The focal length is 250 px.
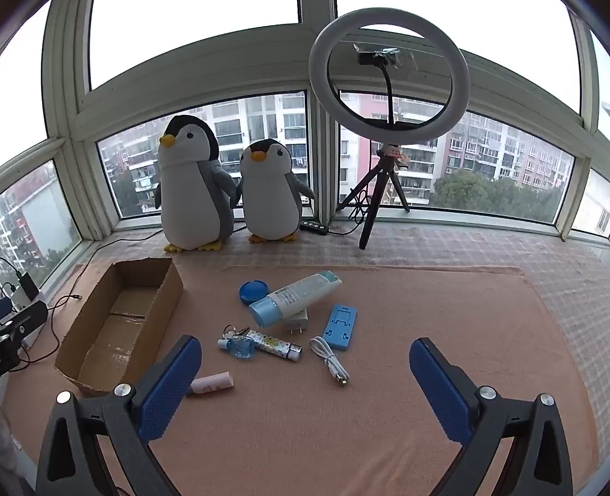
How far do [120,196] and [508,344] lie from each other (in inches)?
41.02

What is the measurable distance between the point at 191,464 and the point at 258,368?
0.163 meters

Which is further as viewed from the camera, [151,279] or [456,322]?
[151,279]

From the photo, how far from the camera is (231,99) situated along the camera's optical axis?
0.467 metres

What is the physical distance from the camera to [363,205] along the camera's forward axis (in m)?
0.533

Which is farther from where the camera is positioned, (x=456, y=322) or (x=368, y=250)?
(x=368, y=250)

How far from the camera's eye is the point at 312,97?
0.438 metres

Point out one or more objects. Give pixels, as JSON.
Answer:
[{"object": "white cable", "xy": [329, 361]}]

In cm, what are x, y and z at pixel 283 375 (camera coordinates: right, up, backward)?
(-2.8, -16.3, -28.9)

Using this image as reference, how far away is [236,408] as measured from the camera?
0.814 feet

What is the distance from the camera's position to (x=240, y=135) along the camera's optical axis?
20.91 inches

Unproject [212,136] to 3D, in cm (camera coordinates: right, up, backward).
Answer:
(-19.5, 24.2, -46.7)

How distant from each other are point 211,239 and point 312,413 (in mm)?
414

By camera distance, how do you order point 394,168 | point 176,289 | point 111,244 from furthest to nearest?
point 111,244
point 394,168
point 176,289

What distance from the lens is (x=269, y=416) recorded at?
0.793 ft

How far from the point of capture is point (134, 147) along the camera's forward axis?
53.7 cm

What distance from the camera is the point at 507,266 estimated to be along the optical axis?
1.438 ft

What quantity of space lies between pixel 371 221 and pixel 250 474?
474mm
